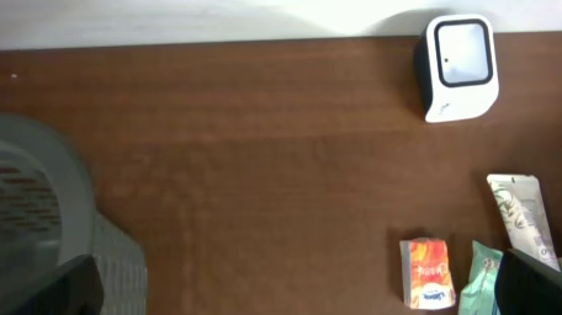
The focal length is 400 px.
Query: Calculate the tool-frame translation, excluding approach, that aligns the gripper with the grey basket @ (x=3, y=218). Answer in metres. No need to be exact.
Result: It's 0.29 m left and 0.17 m down in the gripper's frame.
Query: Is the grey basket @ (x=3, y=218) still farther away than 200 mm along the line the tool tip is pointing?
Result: Yes
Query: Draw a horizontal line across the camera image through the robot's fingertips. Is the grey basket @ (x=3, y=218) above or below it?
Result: In the camera image, the grey basket @ (x=3, y=218) is above the robot's fingertips.
